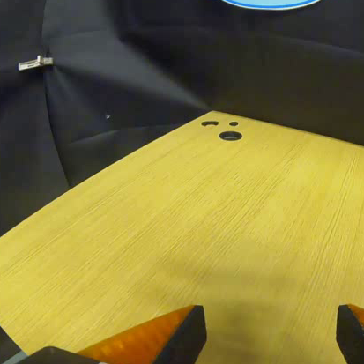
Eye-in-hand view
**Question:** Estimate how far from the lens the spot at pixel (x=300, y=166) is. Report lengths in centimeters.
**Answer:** The spot at pixel (x=300, y=166) sits about 53.0 centimeters away.

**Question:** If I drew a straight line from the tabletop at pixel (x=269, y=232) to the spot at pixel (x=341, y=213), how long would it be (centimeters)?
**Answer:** Roughly 13.5 centimeters in a straight line.

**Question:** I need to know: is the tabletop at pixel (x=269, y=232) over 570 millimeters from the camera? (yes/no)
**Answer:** No.

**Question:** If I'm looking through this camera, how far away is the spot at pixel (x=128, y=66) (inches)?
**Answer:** Depth: 28.4 inches.

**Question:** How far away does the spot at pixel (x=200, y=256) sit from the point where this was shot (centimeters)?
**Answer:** 35.7 centimeters or so.

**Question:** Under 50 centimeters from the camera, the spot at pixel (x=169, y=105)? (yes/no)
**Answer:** No.

